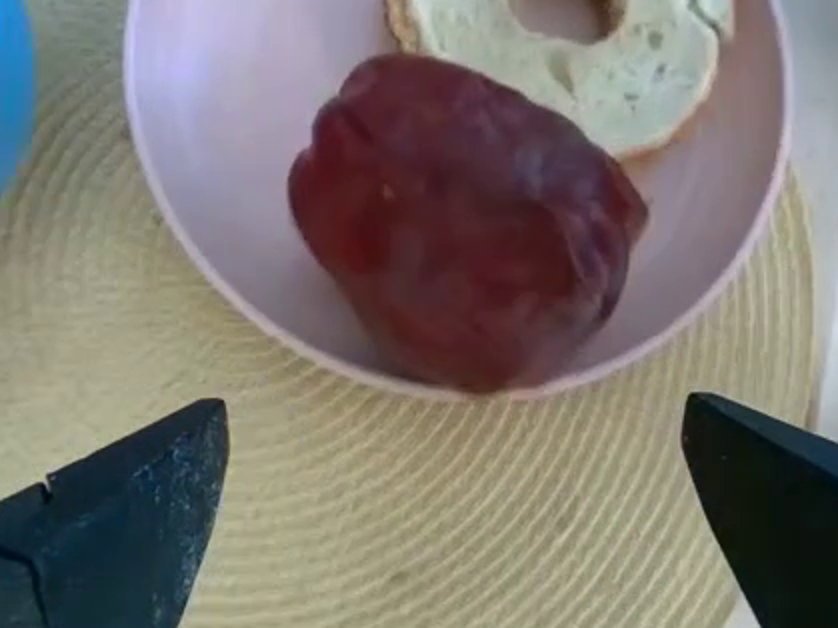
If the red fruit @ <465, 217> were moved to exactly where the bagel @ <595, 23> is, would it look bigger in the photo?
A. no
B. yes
A
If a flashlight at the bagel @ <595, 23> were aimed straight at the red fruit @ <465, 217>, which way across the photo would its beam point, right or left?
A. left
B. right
A
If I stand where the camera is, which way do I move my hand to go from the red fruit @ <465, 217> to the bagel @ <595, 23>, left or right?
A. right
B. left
A
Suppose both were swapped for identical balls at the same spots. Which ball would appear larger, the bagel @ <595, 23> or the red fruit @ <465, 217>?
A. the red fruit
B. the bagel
A
